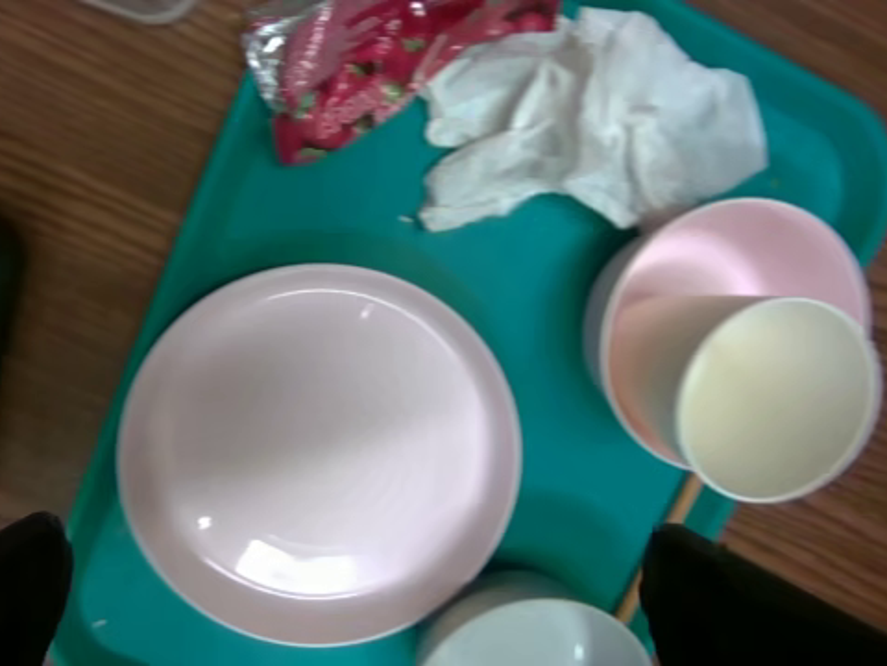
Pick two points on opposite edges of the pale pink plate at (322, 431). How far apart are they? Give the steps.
Actual size ≈ 19.2 cm
Opposite edges: (119, 455), (520, 455)
Apparent size = 520 − 119 = 401 px
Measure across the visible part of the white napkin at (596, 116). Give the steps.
Actual size ≈ 15.5 cm
Opposite edges: (429, 120), (758, 114)
Apparent size = √((758 − 429)² + (120 − 114)²) = 329 px
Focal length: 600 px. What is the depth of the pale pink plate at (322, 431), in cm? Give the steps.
Distance = focal length × actual size / apparent size = 600 × 19.2 / 401 = 28.7 cm
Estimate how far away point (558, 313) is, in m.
0.298
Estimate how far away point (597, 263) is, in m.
0.295
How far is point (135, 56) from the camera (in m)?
0.270
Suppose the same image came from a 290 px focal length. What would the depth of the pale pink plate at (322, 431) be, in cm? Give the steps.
Distance = focal length × actual size / apparent size = 290 × 19.2 / 401 = 13.9 cm
